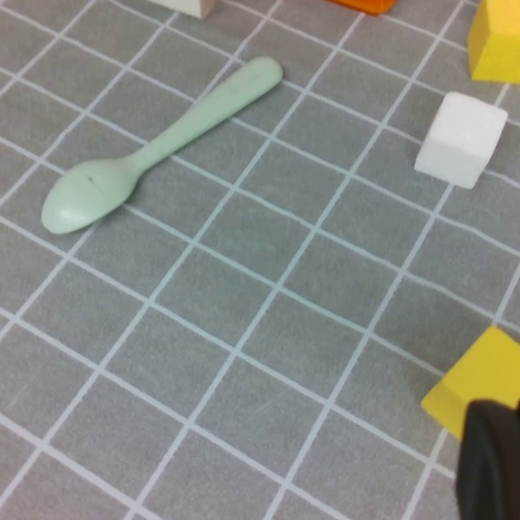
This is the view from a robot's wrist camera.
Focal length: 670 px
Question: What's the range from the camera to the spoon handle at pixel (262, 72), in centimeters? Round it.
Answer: 37cm

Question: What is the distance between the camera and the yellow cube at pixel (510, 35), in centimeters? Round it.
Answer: 36cm

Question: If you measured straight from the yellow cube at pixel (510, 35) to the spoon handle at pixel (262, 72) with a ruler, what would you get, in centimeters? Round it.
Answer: 13cm

